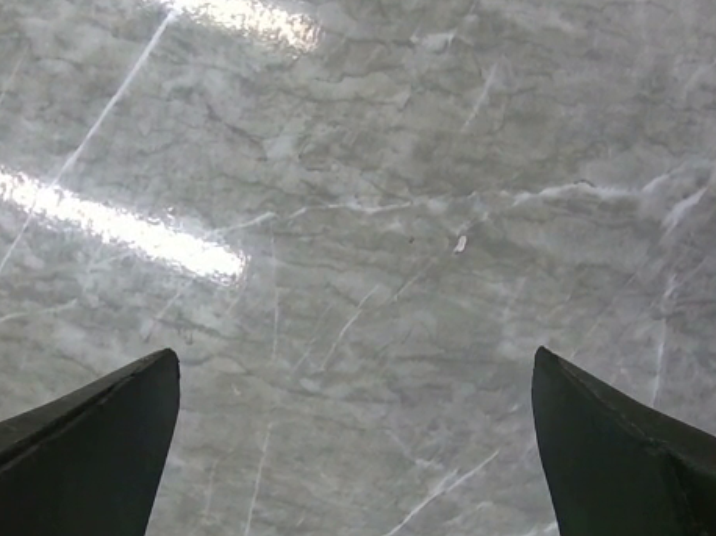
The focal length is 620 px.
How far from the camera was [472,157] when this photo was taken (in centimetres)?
25.7

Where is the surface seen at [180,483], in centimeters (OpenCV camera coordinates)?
(-9.0, 10.9, 30.8)

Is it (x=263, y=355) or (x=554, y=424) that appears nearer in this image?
(x=554, y=424)

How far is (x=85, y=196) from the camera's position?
28.2cm

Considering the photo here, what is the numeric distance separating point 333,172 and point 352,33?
0.057m

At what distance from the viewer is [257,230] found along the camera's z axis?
0.275 meters

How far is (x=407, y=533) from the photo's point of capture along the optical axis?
298 millimetres

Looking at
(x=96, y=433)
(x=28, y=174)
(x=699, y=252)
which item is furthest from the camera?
(x=28, y=174)

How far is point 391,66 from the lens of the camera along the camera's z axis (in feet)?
0.833

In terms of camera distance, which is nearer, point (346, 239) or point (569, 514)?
point (569, 514)

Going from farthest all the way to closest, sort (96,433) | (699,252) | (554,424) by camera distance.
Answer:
(699,252) > (554,424) > (96,433)

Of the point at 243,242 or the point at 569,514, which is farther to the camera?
the point at 243,242

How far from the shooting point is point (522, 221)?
0.854ft

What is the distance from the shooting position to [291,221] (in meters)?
0.273

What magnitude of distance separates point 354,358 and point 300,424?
1.70 inches

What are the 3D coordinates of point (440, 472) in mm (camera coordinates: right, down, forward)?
(39, 98, 289)

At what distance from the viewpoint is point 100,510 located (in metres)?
0.108

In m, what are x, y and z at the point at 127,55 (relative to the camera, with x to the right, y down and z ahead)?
(-0.098, -0.090, 0.266)

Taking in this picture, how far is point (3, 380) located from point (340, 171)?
0.659 ft

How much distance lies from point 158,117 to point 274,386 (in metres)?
0.132

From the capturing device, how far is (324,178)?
26.7 cm

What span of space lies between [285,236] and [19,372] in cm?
15.5

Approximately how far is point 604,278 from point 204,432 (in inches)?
7.90
